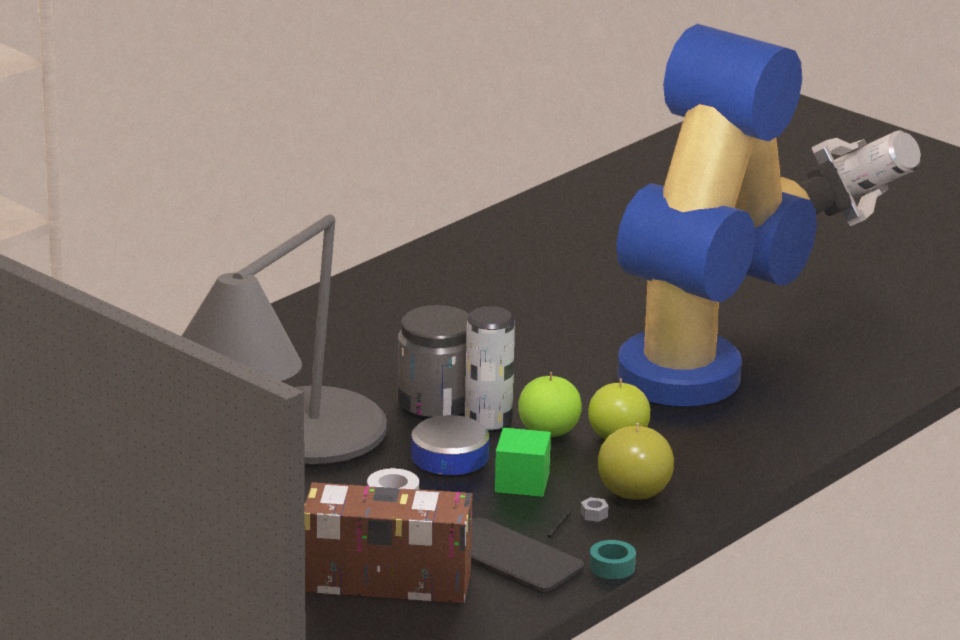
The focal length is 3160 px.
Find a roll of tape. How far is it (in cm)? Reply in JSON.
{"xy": [612, 559], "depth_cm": 324.5}
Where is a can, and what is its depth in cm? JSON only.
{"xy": [879, 162], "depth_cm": 385.0}
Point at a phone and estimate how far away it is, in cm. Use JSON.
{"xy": [520, 557], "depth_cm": 326.7}
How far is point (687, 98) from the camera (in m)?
3.536
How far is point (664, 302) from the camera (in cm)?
356.6
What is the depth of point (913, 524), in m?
5.246
